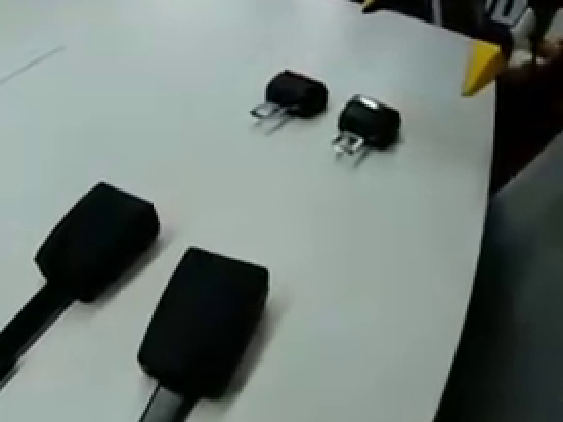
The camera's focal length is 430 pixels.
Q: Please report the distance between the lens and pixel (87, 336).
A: approx. 22.1 cm
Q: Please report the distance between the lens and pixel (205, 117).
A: approx. 39.2 cm
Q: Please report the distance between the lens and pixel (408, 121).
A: approx. 42.5 cm
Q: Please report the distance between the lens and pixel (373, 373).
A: approx. 22.8 cm
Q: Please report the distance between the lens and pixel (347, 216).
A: approx. 31.4 cm
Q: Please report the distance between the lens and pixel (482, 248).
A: approx. 32.3 cm
